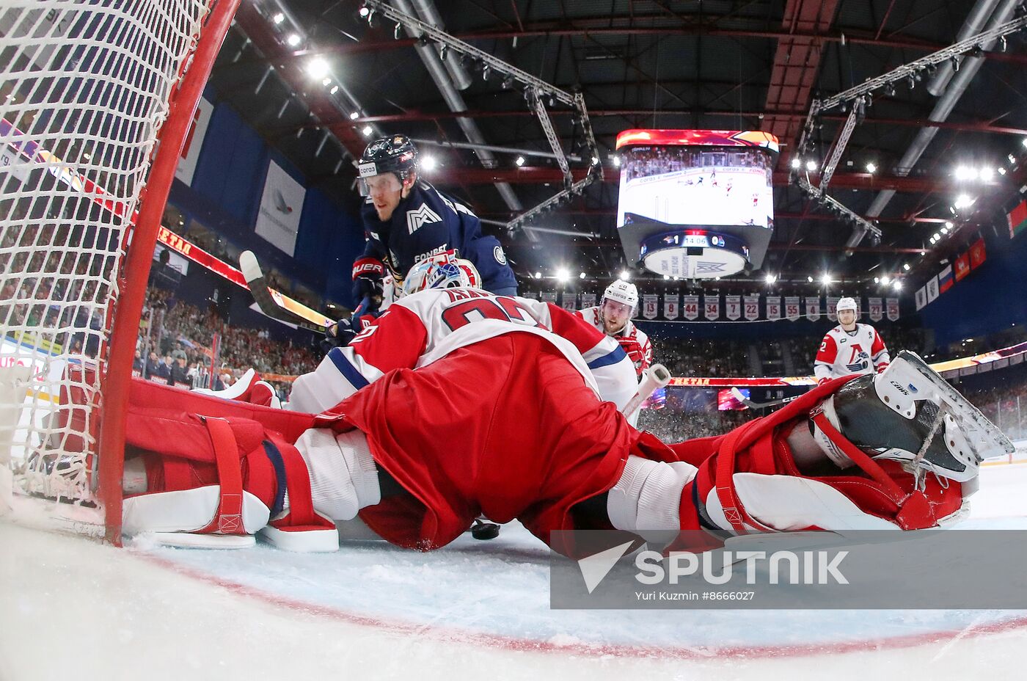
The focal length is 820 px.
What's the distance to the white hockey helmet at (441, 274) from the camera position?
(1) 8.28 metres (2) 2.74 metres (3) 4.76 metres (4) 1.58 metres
(2)

